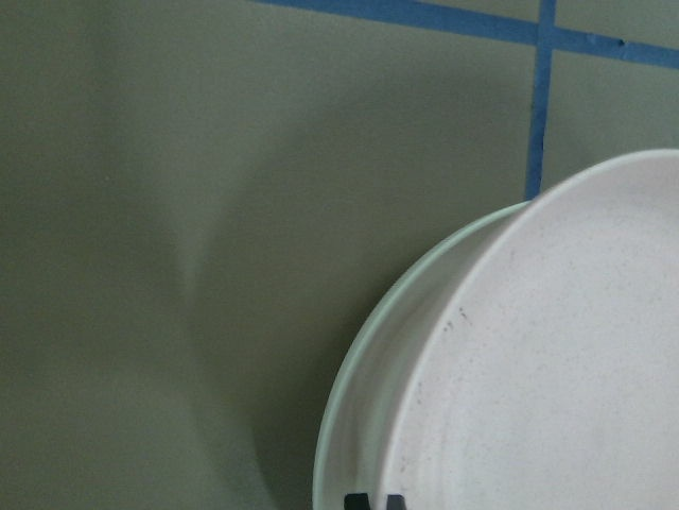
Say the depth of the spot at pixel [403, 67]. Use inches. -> 7.8 in.
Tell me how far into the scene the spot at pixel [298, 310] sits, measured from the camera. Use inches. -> 7.7 in.
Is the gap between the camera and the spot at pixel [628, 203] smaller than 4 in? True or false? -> False.
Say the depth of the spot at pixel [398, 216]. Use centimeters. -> 20.7 cm.
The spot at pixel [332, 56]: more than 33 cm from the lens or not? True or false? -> False.
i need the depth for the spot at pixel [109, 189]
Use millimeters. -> 162 mm.
